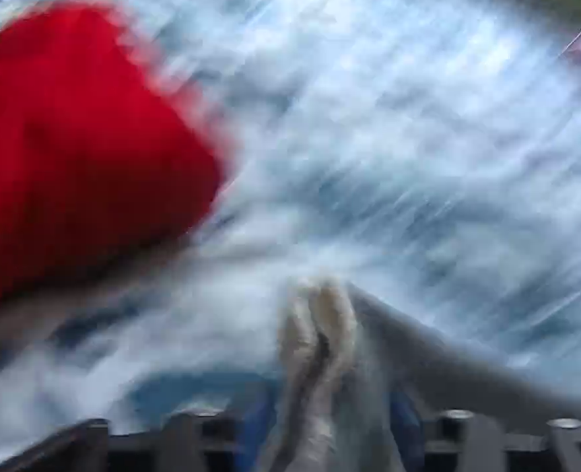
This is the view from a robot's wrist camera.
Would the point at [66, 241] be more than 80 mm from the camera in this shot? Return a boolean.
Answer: True
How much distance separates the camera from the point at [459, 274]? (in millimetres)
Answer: 291 mm
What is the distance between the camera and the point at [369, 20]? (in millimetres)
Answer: 635 mm
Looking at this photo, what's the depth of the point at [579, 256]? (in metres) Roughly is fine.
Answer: 0.36 m
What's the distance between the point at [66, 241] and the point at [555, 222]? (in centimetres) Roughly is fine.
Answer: 38 cm
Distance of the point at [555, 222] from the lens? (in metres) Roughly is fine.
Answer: 0.38 m
